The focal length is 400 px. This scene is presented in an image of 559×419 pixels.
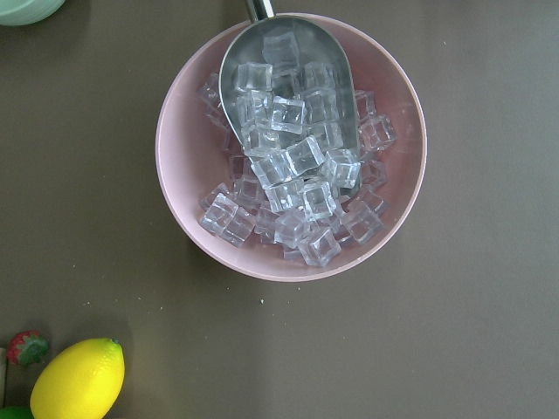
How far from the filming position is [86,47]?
16.20 inches

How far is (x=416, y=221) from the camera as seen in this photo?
38.8 centimetres

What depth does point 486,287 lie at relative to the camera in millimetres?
381

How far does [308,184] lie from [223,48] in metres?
0.125

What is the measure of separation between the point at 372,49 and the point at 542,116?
0.668 ft

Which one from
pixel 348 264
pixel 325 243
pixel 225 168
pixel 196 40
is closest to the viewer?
pixel 348 264

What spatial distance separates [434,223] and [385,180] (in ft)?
0.264

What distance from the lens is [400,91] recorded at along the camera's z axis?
30.9 cm

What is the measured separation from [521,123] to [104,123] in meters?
0.411

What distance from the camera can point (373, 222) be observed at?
31.2 cm

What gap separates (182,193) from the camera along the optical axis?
1.054ft

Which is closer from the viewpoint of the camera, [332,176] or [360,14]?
[332,176]

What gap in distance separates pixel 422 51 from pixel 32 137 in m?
0.400

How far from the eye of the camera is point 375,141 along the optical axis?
0.340 metres

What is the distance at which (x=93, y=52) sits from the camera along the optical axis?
0.411 m

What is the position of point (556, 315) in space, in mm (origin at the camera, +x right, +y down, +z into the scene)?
(260, 101, 377)

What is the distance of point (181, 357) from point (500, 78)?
41.2 centimetres

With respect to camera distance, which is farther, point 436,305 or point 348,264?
point 436,305

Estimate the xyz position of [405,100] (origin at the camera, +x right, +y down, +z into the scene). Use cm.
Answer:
(9.6, -8.2, 30.8)

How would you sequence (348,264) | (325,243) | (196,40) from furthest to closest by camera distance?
1. (196,40)
2. (325,243)
3. (348,264)

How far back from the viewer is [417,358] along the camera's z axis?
38.1cm

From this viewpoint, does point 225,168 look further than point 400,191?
Yes

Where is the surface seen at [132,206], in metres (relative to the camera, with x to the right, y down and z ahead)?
(-0.147, -0.002, 0.402)
